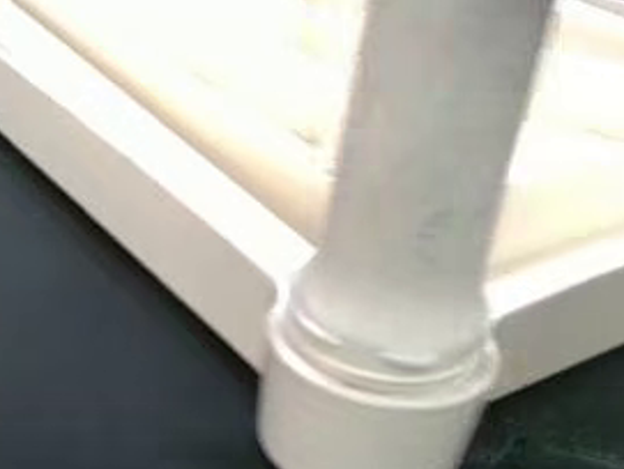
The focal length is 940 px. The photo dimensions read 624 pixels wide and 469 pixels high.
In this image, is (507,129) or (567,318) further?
(567,318)

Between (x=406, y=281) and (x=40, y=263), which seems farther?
(x=40, y=263)

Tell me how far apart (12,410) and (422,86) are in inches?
5.07

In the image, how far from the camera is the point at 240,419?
0.24m

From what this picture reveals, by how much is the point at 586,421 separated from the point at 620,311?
0.04 metres

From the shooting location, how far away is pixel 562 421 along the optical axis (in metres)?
0.25

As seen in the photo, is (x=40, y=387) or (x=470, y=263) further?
(x=40, y=387)

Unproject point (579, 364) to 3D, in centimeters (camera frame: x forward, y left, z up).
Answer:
(28.4, -7.6, -3.8)

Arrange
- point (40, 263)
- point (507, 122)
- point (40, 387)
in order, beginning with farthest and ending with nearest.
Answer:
point (40, 263)
point (40, 387)
point (507, 122)

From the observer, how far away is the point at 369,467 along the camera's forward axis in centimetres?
21.2

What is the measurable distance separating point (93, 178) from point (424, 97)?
164 millimetres

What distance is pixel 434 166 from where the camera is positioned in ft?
0.61

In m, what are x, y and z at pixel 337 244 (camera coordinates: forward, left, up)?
(0.207, -0.005, -0.003)

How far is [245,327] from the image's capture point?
0.26m

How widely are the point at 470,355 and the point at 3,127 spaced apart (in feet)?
0.76

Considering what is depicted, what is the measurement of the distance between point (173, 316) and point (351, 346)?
8.7cm

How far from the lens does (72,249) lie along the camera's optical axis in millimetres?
305

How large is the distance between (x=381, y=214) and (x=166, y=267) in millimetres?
107

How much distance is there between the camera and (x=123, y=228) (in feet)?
1.00

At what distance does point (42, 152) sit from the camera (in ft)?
1.13

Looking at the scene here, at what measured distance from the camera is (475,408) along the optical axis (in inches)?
8.38

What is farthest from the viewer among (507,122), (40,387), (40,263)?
(40,263)

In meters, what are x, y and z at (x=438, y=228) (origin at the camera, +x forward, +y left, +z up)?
(0.196, -0.025, 0.001)
